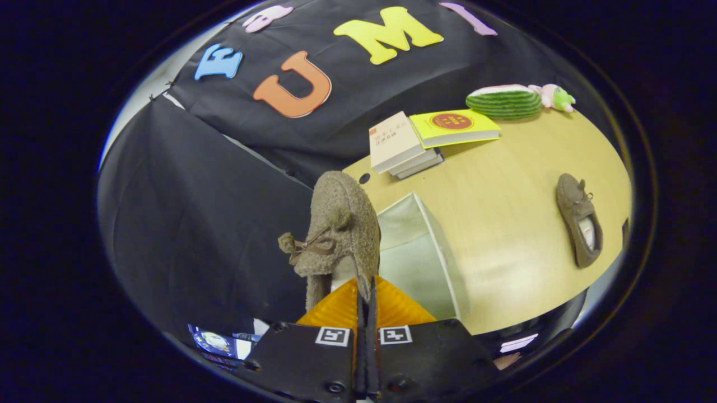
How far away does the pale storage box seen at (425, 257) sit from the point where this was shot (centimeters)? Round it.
Looks like 41 centimeters.
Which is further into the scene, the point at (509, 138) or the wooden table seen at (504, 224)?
It would be the point at (509, 138).
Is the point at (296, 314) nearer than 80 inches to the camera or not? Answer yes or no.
yes
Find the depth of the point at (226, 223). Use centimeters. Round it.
The camera is 69 centimeters from the point at (226, 223).
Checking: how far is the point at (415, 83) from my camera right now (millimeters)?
The depth is 566 millimeters.
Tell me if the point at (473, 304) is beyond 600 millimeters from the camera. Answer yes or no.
no
